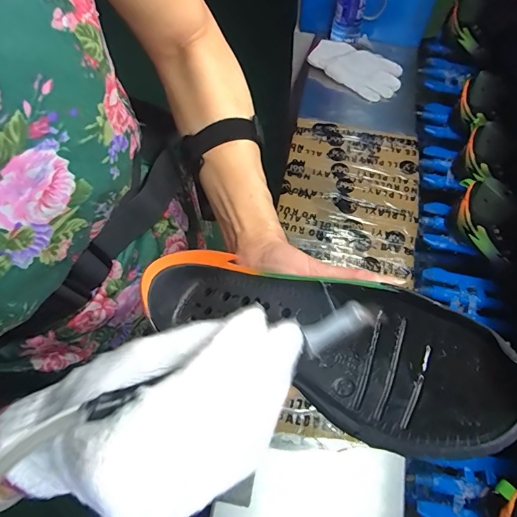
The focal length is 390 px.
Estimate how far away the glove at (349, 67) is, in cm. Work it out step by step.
Edge pixels: (314, 48), (398, 89)
True size ~ 19.9 cm
Apparent size = sqrt((398 - 314)**2 + (89 - 48)**2) = 93 px
Distance from the camera = focal length * true size / apparent size = 390 * 19.9 / 93 = 83.5 cm
